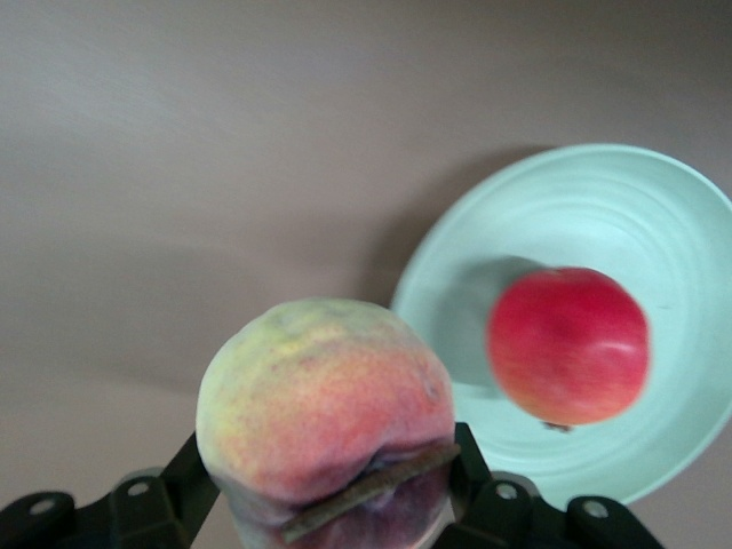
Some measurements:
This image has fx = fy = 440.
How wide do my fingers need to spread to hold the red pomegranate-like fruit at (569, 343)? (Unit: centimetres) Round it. 7cm
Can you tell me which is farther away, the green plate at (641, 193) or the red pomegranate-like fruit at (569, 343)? the green plate
